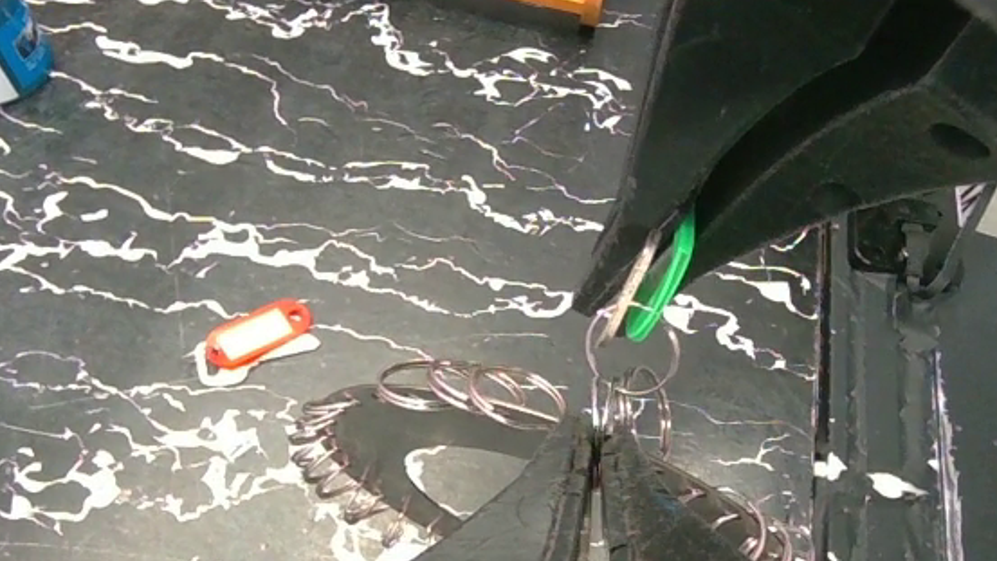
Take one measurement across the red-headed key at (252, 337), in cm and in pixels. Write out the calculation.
Physical size ~ 4.9 cm
Edge pixels: (208, 356), (309, 313)
Size in pixels = sqrt((309 - 208)**2 + (356 - 313)**2) = 110 px
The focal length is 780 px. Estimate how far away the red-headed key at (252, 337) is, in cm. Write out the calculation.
Distance from the camera = focal length * physical size / size in pixels = 780 * 4.9 / 110 = 34.7 cm
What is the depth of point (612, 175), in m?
0.45
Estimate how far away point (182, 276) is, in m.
0.38
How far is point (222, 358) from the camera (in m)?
0.36
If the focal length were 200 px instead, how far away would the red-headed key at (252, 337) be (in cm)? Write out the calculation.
Distance from the camera = focal length * physical size / size in pixels = 200 * 4.9 / 110 = 8.9 cm
